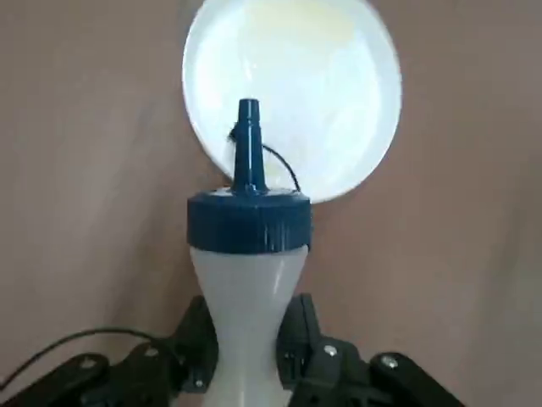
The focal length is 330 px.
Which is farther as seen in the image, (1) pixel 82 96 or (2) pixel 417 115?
(2) pixel 417 115

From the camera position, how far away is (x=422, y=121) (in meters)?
0.317

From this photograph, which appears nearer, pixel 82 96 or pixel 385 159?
pixel 82 96

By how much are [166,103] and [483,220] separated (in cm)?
33.4

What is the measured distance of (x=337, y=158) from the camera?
0.927 feet

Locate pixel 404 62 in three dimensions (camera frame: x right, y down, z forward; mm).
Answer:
(124, -137, 307)

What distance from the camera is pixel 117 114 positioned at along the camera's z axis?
23.9 centimetres

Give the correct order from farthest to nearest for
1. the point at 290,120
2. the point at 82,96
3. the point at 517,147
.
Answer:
the point at 517,147, the point at 290,120, the point at 82,96

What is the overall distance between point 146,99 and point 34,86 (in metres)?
0.073

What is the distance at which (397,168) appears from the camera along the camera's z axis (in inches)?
12.28

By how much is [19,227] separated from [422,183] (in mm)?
338

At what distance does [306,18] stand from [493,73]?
0.708ft

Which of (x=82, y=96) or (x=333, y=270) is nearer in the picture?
(x=82, y=96)

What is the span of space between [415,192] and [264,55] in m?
0.190

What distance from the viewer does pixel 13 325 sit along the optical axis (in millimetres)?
227

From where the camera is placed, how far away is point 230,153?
0.822 ft

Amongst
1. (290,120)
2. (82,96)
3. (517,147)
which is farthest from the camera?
(517,147)

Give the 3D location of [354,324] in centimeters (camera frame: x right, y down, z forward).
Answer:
(7.6, 11.0, 30.7)

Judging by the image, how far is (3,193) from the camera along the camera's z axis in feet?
0.726

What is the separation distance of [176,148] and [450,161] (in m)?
0.266

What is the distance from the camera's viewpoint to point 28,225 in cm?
22.6

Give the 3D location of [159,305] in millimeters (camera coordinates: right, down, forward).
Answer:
(-89, 77, 255)

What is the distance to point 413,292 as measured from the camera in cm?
32.6
